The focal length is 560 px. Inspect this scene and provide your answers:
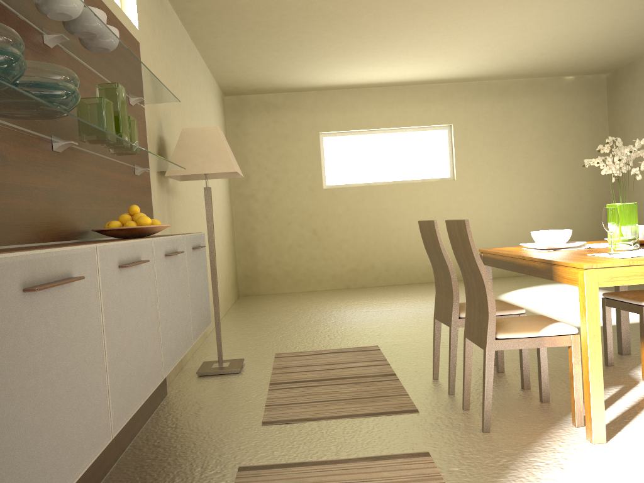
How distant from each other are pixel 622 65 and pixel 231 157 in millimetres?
6768

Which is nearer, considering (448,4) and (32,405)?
(32,405)

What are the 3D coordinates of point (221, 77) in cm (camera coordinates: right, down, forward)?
(-130, -212, 723)

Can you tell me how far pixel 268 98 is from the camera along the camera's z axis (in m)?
8.30

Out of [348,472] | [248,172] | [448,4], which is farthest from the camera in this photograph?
[248,172]

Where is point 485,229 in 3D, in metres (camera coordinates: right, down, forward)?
(2.49, -0.18, 8.51)

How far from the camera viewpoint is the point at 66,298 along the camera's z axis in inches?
53.6

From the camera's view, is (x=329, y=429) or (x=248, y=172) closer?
(x=329, y=429)

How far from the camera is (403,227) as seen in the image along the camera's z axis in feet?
27.7

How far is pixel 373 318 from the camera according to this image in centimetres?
584

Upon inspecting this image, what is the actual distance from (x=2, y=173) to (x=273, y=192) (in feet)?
21.7

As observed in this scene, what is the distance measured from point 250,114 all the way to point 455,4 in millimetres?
3851

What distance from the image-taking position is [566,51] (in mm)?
7097

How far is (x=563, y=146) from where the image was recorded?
8.52m

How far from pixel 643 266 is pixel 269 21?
4.13 meters

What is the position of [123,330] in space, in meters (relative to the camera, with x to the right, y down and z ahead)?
(-0.63, 0.28, 1.77)

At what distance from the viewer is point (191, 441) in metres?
2.79

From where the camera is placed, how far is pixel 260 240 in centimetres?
837

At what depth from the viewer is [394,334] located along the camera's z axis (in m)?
4.97

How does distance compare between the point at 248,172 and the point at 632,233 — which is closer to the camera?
the point at 632,233

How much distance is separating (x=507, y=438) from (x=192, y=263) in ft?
5.84

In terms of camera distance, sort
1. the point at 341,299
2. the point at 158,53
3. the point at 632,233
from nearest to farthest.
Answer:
1. the point at 632,233
2. the point at 158,53
3. the point at 341,299

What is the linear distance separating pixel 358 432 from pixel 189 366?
1967mm
